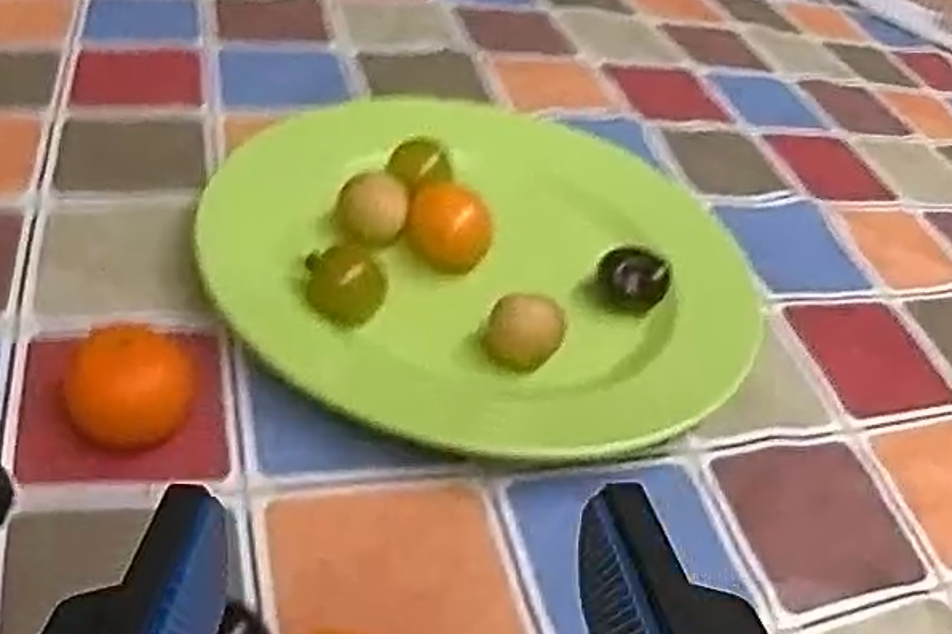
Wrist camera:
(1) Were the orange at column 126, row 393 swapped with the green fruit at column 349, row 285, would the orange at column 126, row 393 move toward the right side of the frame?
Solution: yes
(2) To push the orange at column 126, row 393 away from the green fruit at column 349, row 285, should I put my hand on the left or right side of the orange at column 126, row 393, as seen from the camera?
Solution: right
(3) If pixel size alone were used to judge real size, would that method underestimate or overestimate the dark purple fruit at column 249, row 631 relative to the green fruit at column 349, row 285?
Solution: overestimate
